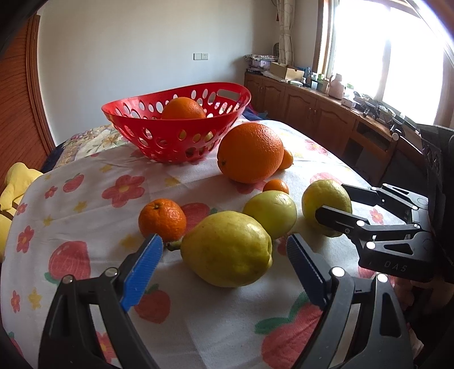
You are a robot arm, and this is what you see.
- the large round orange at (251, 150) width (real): 7.9 cm
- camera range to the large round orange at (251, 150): 19.2 cm
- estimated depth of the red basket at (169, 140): 19.8 cm
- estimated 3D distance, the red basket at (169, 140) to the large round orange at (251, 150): 9.8 cm
